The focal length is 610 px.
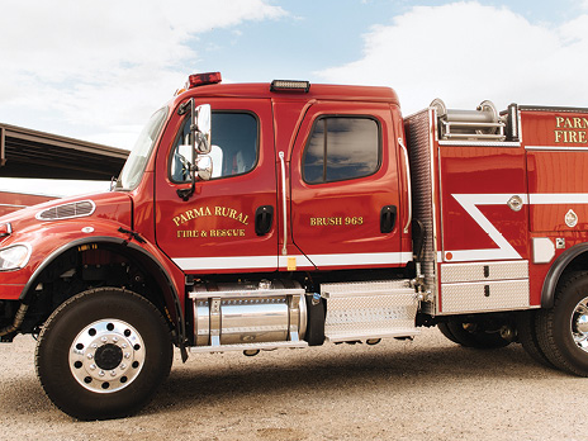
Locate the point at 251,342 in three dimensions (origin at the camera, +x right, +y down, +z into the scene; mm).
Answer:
(-352, 1014, 5041)

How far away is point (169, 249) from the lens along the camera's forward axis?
16.5 feet

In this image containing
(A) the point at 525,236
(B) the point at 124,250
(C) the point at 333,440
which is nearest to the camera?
(C) the point at 333,440

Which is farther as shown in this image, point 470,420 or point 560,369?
point 560,369

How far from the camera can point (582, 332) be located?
5.99m

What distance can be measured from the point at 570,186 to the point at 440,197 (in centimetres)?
147

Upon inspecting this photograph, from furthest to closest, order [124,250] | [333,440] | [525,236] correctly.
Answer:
[525,236] → [124,250] → [333,440]

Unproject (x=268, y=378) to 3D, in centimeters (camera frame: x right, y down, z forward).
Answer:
(-26, 160, 614)

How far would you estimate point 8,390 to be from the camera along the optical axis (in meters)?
5.68

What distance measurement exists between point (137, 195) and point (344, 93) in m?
2.09

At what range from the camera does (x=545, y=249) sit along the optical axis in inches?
232

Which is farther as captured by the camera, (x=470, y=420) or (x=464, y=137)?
(x=464, y=137)

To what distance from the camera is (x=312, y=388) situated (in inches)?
223

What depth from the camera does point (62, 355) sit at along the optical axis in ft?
14.9

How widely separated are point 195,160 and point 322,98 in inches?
53.5

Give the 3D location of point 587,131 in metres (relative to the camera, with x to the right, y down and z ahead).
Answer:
(2.93, -0.89, 6.14)

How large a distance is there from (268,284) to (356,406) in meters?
1.26

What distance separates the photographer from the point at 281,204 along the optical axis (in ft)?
17.3

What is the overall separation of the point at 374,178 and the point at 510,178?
136cm

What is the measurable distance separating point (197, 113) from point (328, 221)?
1456 millimetres

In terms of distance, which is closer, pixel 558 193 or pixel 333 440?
pixel 333 440

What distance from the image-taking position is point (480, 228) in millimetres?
5701

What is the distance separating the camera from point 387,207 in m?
5.54
